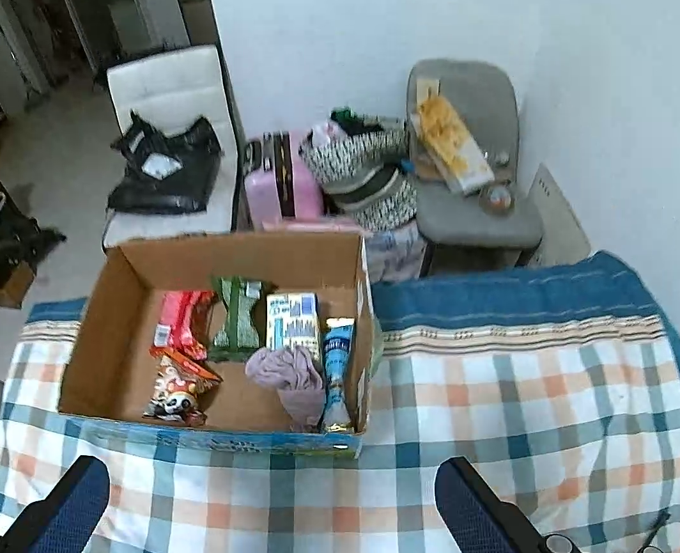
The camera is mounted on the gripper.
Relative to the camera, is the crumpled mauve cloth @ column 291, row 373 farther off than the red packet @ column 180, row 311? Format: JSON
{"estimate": false}
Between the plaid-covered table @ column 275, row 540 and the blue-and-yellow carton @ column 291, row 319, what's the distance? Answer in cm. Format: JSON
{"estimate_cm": 26.6}
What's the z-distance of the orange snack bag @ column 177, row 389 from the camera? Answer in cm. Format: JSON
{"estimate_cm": 42.0}
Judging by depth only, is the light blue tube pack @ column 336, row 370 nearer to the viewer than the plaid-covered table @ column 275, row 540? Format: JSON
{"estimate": false}
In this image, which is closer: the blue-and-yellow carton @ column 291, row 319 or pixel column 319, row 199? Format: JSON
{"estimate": "blue-and-yellow carton @ column 291, row 319"}
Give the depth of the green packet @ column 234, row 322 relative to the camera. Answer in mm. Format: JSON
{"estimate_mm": 490}
